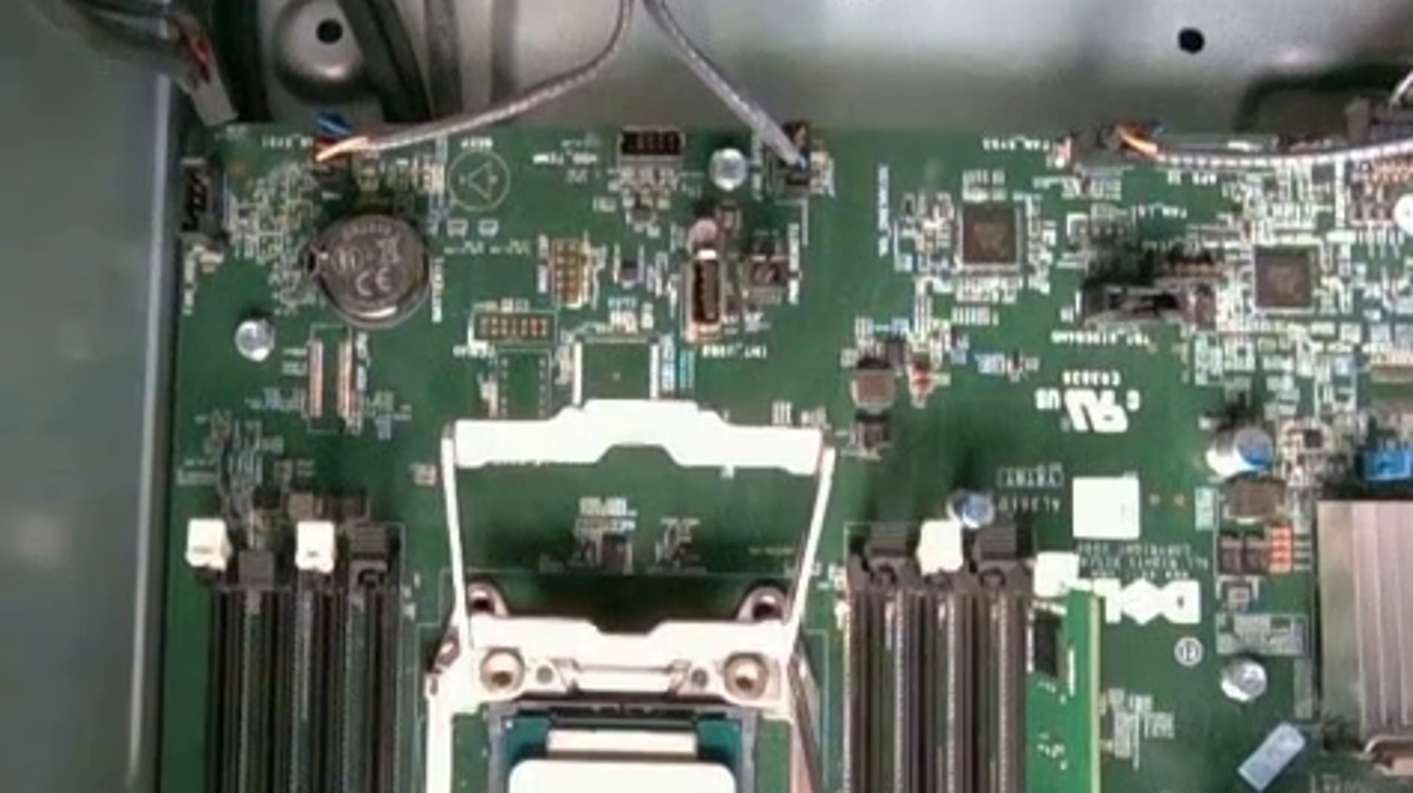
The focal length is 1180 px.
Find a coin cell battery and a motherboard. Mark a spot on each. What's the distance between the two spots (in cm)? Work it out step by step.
Coin cell battery: at (377, 257), depth ≈ 23.2 cm
Motherboard: at (997, 359), depth ≈ 23.2 cm
Gap in the image plane ≈ 12.4 cm
Depth gap = 23.2 − 23.2 = 0.0 cm
Straight-line distance = √(gap in the image plane² + depth gap²) = √(12.4² + 0.0²) = 12.4 cm
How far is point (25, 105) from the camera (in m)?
0.179
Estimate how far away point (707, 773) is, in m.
0.220
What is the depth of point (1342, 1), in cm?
24.9
